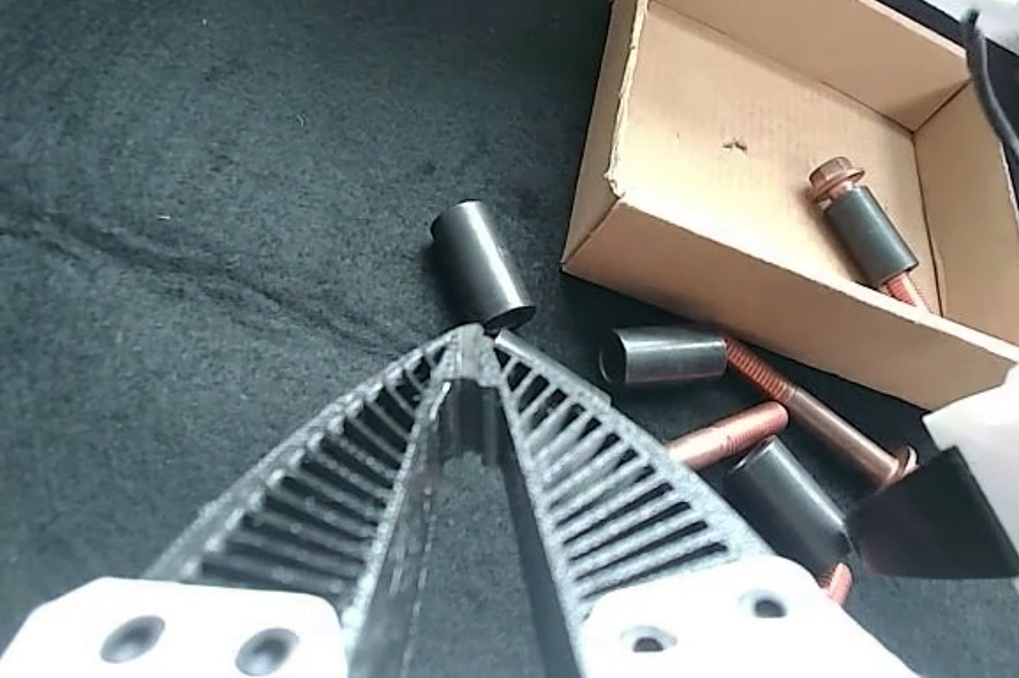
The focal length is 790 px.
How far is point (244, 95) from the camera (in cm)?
21.3
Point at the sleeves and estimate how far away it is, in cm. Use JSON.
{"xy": [482, 265], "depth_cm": 19.8}
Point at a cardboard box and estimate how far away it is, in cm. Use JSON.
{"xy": [758, 150], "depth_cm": 29.4}
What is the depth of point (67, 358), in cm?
16.1
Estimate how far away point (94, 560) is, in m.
0.146
